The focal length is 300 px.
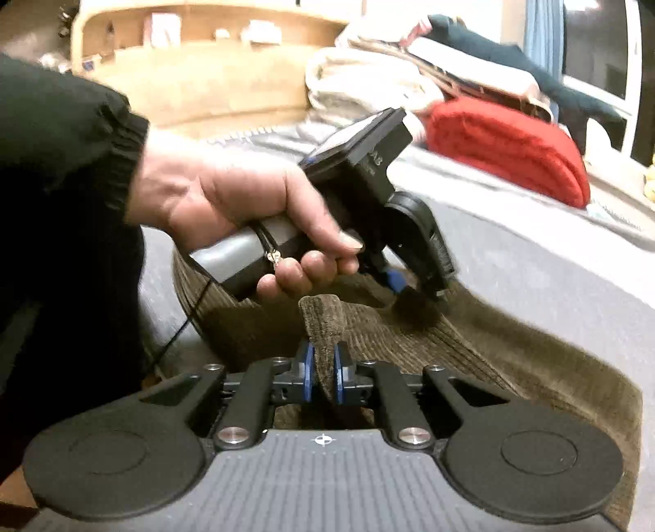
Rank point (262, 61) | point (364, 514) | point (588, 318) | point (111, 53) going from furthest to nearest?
point (262, 61), point (111, 53), point (588, 318), point (364, 514)

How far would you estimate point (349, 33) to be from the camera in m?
1.056

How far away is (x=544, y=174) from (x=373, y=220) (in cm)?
86.8

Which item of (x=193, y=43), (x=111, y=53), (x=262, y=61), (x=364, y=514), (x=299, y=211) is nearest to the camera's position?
(x=364, y=514)

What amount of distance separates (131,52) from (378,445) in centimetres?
120.8

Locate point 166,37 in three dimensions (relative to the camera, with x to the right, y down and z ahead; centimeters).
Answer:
(-58.3, -86.8, 75.5)

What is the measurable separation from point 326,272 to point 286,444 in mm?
157

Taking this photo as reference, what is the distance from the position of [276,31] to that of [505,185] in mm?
1110

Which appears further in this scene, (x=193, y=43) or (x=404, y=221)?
(x=193, y=43)

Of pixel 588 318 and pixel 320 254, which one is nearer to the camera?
pixel 320 254

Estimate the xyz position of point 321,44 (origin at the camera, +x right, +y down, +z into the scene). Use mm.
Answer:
(-25, -1128, 1202)

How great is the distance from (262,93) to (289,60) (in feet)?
0.722

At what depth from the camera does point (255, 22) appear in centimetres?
93.1

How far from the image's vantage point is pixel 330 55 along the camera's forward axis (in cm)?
111.9

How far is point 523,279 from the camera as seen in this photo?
45.0 cm

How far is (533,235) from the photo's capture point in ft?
1.910

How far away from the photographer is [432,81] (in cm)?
93.6

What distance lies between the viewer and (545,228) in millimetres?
617

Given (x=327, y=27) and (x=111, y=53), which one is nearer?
(x=111, y=53)

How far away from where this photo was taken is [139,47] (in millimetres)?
689

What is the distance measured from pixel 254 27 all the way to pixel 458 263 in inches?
48.07

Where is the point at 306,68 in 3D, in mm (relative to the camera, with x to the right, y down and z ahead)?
(-94, -958, 1199)

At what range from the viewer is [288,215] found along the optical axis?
0.210 metres
